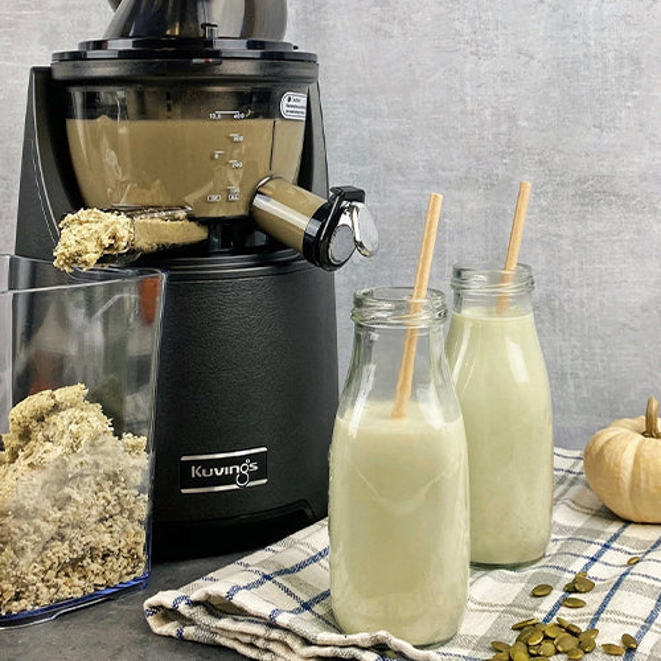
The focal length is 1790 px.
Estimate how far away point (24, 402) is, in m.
0.981
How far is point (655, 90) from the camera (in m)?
1.226
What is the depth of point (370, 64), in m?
1.253
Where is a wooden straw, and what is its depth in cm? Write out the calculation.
Pixel: (415, 304)
Endpoints: (397, 415), (436, 193)
Span in the image = sqrt((436 - 397)^2 + (415 - 193)^2) = 225 px
Real span ≈ 11.6 cm
Depth = focal length * real span / span in the image = 1790 * 11.6 / 225 = 92.3 cm
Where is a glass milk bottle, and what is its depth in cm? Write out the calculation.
Pixel: (398, 479)
Endpoints: (395, 288), (401, 637)
Span in the image = sqrt((401 - 395)^2 + (637 - 288)^2) = 349 px
Real span ≈ 18.0 cm
Depth = focal length * real span / span in the image = 1790 * 18.0 / 349 = 92.3 cm
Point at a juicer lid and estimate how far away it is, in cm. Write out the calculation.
Pixel: (183, 50)
Endpoints: (53, 53), (315, 56)
Span in the image = sqrt((315 - 53)^2 + (56 - 53)^2) = 262 px
Real span ≈ 14.7 cm
Depth = focal length * real span / span in the image = 1790 * 14.7 / 262 = 100.4 cm
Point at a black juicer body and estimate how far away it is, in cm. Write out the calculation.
Pixel: (214, 335)
Endpoints: (111, 45), (286, 533)
Span in the image = sqrt((286 - 111)^2 + (533 - 45)^2) = 518 px
Real span ≈ 30.4 cm
Depth = focal length * real span / span in the image = 1790 * 30.4 / 518 = 105.1 cm
